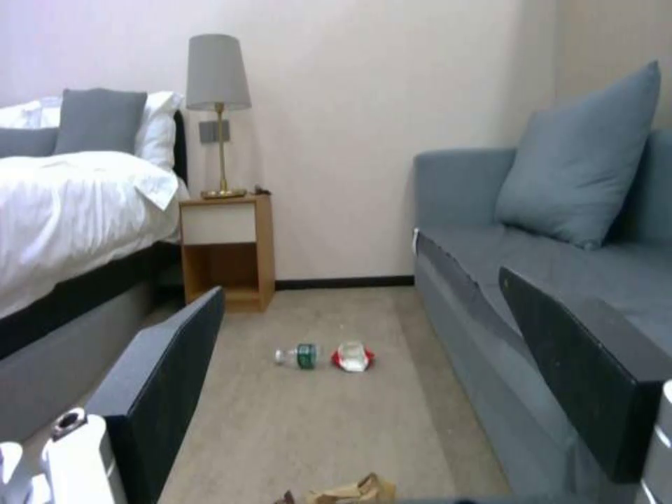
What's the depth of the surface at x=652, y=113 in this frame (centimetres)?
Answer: 107.6
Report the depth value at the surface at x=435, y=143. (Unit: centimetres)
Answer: 193.3
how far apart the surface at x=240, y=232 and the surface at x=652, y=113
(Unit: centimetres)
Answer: 161.6
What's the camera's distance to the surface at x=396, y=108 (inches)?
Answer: 75.5
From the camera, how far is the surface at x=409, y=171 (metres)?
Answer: 1.962
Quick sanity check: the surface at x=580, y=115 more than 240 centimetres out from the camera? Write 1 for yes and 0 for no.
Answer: 0
